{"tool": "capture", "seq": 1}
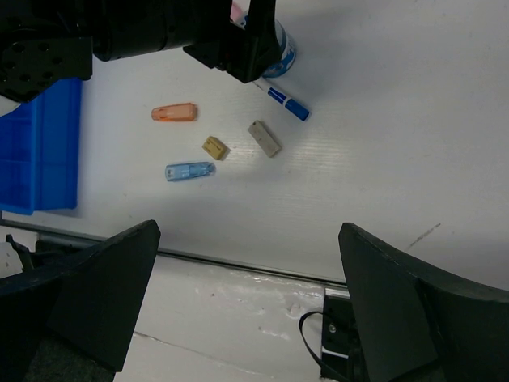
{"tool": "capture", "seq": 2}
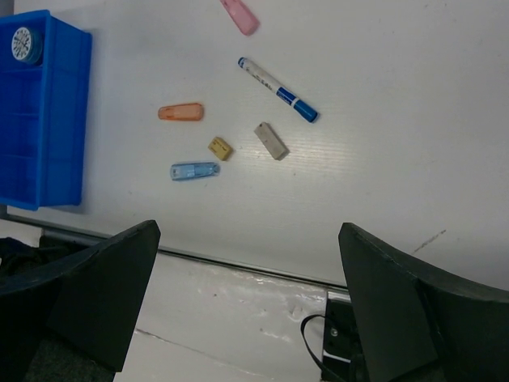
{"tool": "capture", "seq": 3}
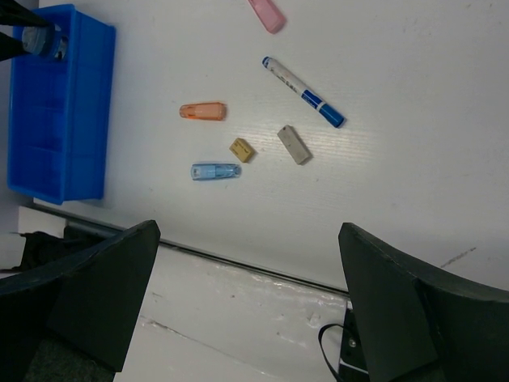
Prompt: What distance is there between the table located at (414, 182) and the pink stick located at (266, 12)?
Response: 299 mm

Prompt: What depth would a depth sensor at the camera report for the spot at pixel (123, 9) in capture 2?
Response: 565 mm

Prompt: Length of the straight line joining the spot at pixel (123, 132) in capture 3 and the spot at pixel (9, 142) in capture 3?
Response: 252 mm

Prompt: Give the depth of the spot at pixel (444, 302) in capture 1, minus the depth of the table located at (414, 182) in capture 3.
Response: -299 mm

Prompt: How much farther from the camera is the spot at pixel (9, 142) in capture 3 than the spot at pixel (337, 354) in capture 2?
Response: 235 mm

